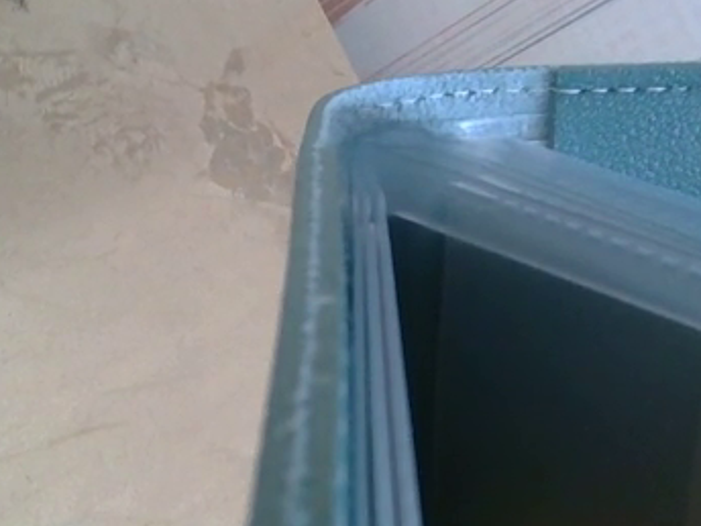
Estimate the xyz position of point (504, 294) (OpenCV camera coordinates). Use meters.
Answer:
(0.019, 0.004, 0.099)

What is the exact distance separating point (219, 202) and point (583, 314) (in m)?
0.36

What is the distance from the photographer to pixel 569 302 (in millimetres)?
95

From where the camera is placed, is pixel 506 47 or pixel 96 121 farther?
pixel 506 47

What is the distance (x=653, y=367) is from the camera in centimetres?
9.2

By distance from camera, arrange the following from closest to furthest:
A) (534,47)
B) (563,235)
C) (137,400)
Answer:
(563,235)
(137,400)
(534,47)

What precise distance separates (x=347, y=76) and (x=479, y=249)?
1.833 ft

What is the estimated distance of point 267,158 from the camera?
49.5cm

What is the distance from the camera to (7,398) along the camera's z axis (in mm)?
288

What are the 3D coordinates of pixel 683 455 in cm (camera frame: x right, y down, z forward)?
(4.0, 2.3, 9.3)

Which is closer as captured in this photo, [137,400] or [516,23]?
[137,400]

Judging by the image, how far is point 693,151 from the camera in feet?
0.48

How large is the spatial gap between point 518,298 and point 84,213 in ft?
0.96

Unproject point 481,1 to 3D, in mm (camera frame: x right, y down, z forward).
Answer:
(109, -215, 667)

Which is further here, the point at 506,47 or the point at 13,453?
the point at 506,47

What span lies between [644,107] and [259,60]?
420mm

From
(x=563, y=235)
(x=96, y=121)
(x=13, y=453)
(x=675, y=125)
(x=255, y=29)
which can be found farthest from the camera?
(x=255, y=29)

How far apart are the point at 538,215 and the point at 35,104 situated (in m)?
0.32

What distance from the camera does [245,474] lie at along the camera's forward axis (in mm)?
371

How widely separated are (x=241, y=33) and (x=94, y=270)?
0.794ft

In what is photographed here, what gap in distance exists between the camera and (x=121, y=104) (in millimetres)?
405

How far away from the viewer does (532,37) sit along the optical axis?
0.66m

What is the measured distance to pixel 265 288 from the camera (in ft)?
1.45
